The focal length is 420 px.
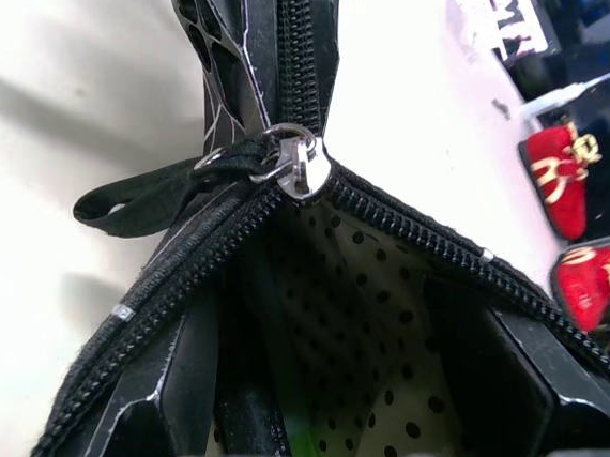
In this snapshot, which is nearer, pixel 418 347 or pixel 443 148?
pixel 418 347

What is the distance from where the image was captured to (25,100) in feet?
0.49

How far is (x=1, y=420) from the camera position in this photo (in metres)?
0.12

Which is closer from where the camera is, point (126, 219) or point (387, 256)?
point (387, 256)

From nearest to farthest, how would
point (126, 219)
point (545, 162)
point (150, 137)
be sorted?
point (126, 219)
point (150, 137)
point (545, 162)

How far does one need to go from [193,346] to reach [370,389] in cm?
4.5

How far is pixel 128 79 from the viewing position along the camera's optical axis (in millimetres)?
184

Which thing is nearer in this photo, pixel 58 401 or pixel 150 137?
pixel 58 401

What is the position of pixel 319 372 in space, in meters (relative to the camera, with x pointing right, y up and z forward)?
(0.004, -0.036, 0.104)

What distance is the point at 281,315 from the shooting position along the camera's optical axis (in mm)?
107

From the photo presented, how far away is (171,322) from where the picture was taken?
6.6 centimetres

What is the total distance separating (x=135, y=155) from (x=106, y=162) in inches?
0.53

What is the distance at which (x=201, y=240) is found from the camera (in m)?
0.07

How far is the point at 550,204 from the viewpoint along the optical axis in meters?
0.66

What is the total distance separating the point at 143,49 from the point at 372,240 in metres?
0.17

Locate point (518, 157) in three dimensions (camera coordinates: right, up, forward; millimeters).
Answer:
(346, 115, 696)

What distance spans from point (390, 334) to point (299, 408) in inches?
1.38

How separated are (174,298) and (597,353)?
0.07 meters

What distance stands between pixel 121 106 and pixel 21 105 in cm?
3.9

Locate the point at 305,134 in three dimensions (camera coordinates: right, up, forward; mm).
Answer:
(0, 17, 76)

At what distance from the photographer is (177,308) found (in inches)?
2.57

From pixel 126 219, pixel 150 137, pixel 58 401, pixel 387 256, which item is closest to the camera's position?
pixel 58 401

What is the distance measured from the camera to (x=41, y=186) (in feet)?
0.47
